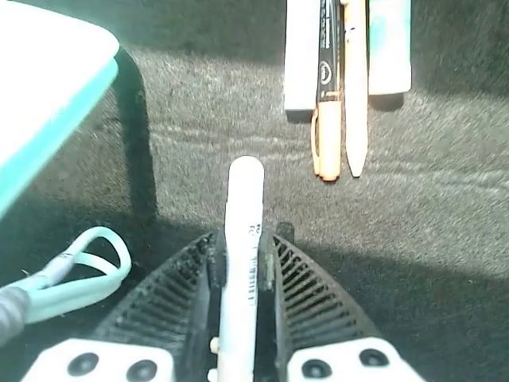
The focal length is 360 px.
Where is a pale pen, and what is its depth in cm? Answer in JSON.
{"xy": [355, 95], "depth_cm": 20.1}
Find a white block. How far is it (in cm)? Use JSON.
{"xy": [301, 56], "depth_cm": 19.8}
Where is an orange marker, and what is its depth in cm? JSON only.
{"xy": [328, 104], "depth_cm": 20.3}
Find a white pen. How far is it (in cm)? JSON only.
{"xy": [240, 207], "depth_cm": 13.9}
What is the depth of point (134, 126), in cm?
21.2
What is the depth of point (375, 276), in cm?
22.0
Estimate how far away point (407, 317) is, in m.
0.223
